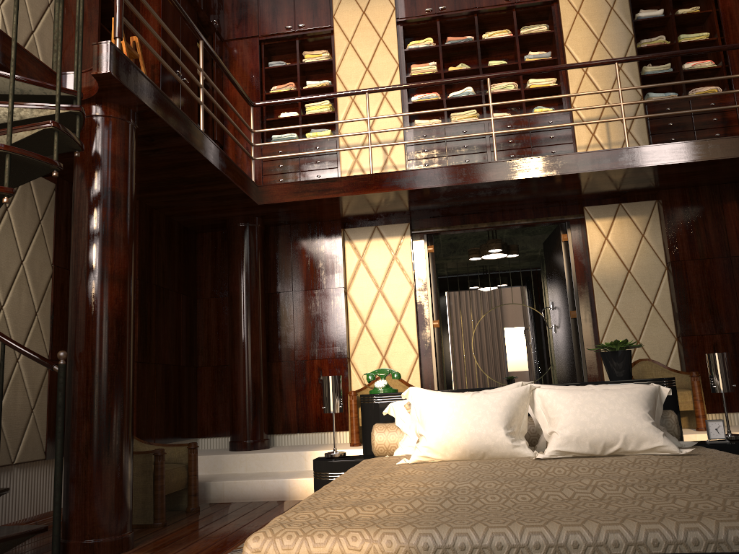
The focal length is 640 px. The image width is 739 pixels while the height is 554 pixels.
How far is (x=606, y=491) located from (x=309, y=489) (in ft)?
9.72

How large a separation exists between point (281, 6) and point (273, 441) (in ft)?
13.6

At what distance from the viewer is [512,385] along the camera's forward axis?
2.99 meters

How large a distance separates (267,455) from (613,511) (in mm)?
3714

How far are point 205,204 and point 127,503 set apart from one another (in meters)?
2.60

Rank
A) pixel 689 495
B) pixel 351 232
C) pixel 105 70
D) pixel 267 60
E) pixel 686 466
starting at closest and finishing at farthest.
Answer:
pixel 689 495 < pixel 686 466 < pixel 105 70 < pixel 351 232 < pixel 267 60

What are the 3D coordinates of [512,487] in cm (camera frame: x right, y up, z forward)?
(39, -57, 174)

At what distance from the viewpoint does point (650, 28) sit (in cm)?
597

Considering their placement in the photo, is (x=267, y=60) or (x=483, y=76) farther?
(x=267, y=60)

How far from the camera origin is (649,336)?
5.21 metres

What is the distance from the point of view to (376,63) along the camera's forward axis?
5.99 metres

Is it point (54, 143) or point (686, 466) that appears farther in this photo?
point (54, 143)

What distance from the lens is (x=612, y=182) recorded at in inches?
198

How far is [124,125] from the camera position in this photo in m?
3.33

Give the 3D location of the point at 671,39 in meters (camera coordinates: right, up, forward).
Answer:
(2.75, 2.16, 5.82)

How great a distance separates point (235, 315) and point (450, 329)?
293 centimetres

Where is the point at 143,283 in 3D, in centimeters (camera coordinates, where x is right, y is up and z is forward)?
(-169, -5, 479)

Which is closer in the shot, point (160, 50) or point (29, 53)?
point (29, 53)

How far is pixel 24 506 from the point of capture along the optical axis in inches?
146

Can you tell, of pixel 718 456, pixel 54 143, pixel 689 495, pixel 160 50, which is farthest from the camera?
pixel 160 50

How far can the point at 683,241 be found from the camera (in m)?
5.21

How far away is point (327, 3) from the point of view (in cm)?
623

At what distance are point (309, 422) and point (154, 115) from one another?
294 centimetres
